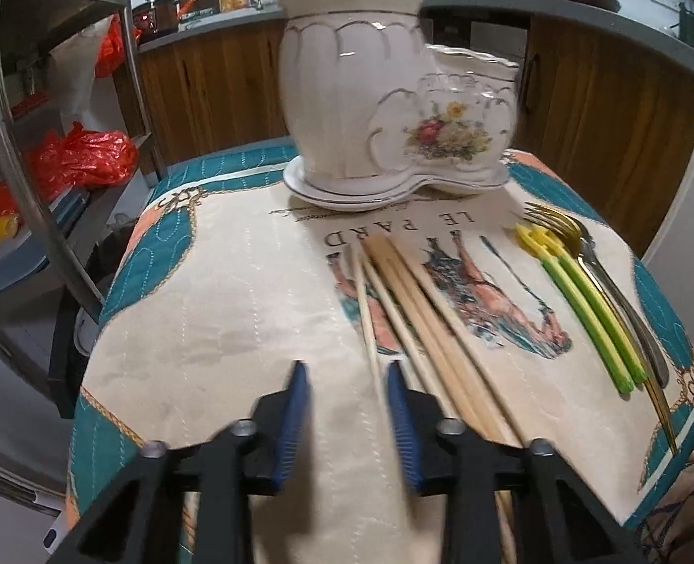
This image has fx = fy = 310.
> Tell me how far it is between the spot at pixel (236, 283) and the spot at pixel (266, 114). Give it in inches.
approximately 58.2 inches
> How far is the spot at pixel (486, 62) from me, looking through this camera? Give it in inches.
approximately 5.5 inches
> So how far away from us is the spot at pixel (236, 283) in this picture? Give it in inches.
approximately 6.5 inches
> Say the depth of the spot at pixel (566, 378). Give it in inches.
approximately 4.7 inches
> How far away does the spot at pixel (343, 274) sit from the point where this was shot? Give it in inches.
approximately 6.7 inches
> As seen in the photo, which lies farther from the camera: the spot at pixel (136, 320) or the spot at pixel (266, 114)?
the spot at pixel (266, 114)
